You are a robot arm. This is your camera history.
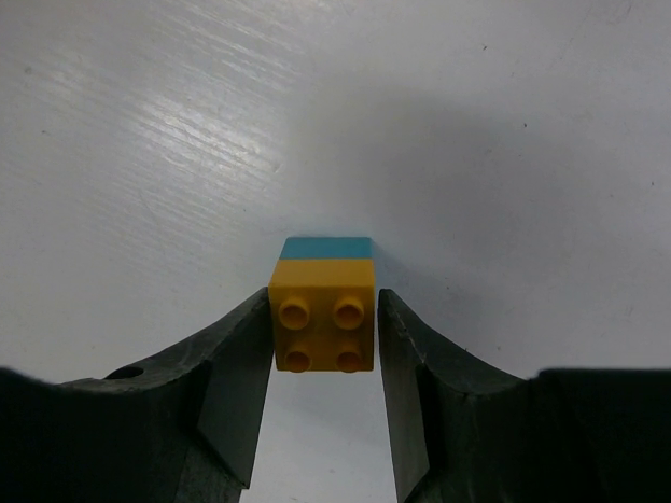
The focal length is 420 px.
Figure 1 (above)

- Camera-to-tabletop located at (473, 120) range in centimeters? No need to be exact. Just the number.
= 14
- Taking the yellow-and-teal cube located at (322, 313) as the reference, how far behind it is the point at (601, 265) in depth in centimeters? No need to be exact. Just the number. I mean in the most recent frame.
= 3
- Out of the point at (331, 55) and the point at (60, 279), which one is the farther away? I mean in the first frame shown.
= point at (60, 279)
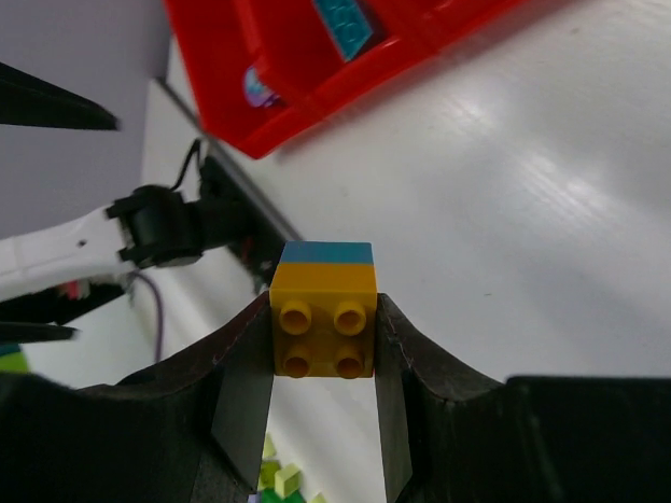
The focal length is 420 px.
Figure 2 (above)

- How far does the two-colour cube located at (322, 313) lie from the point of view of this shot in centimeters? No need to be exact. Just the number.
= 13
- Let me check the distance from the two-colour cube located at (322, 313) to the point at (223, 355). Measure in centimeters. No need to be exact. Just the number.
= 4
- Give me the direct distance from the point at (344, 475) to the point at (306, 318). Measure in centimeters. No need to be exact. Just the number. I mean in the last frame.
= 48
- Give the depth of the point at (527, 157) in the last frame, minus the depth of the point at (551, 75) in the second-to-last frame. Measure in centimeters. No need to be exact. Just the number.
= 14
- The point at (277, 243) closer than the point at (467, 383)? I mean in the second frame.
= no
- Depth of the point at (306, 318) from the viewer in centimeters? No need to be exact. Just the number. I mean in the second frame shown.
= 13
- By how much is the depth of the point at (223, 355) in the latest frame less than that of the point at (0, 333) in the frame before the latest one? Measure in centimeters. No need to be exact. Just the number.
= 9
